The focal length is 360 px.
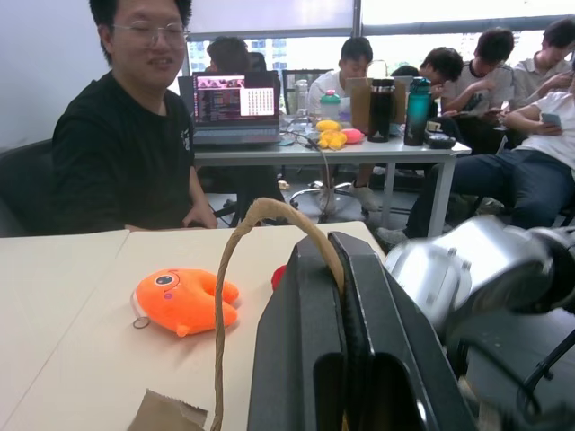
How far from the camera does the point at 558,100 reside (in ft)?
4.714

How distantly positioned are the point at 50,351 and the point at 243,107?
42.09 inches

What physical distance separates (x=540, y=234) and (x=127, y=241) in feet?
2.226

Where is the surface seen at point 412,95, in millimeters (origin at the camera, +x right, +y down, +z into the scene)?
(391, -382, 1094)

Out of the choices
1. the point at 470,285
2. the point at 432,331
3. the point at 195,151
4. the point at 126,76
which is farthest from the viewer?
the point at 195,151

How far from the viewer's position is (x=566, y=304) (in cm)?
28.5

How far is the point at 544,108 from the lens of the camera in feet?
4.808

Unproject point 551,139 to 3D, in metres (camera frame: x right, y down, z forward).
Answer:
(1.061, -0.315, 1.401)

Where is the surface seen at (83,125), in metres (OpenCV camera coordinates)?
(-0.444, -0.201, 0.759)

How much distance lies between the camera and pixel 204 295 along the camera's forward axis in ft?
1.328

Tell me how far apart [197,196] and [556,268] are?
2.971 ft

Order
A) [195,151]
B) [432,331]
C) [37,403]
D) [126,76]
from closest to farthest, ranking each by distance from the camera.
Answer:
[432,331]
[37,403]
[126,76]
[195,151]

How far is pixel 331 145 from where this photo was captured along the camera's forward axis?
1.146 metres

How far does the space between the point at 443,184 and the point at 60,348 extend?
3.620 ft

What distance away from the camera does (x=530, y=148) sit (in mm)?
1437

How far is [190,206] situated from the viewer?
40.17 inches

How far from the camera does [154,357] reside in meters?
0.392

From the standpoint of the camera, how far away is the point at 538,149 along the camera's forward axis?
1409mm

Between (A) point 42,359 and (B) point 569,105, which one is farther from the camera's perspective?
(B) point 569,105

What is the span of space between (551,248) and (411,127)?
36.83 inches

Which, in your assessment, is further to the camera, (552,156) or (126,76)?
(552,156)

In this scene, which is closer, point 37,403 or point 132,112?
point 37,403

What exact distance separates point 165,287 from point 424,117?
999mm
